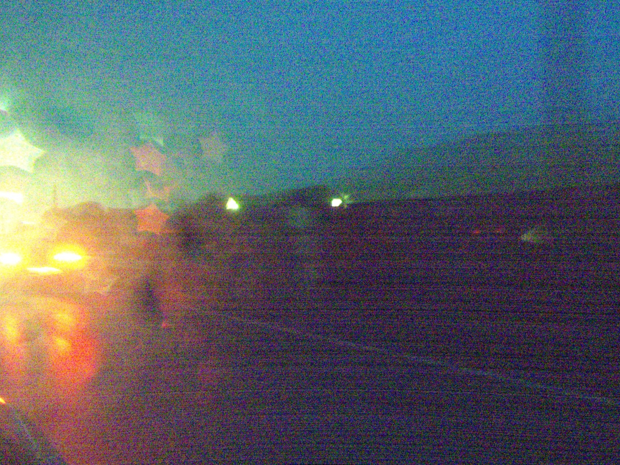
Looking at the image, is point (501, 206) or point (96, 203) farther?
point (96, 203)

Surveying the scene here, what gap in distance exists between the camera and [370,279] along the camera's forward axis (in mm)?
6686

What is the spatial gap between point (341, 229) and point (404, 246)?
160 cm

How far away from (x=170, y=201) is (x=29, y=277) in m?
7.22

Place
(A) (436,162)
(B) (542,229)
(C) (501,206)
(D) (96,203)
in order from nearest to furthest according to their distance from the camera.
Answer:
(B) (542,229), (C) (501,206), (A) (436,162), (D) (96,203)

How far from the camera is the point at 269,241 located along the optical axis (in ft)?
32.9

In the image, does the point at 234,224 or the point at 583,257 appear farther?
the point at 234,224

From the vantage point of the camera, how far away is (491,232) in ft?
20.3

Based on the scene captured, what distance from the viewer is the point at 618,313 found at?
14.4 feet

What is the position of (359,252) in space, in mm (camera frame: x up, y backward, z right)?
(-399, -8068, 1052)

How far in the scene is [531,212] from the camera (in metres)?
5.74

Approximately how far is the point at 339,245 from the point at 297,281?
1.26 metres

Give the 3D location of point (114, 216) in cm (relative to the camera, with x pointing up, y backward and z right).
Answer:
(73, -1881, -923)

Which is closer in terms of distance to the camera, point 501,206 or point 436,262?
point 501,206

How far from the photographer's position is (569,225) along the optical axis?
5.41 m

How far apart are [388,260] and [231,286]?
5.29m

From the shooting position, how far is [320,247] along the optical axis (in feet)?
29.1

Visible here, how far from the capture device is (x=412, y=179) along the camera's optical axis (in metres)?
7.16

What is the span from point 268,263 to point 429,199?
4.72 meters

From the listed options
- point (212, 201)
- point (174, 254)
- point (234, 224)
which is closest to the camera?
point (234, 224)

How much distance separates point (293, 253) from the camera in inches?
370

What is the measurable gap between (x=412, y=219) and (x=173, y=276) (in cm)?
937

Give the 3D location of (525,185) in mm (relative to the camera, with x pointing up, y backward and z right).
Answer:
(708, -5806, 3327)
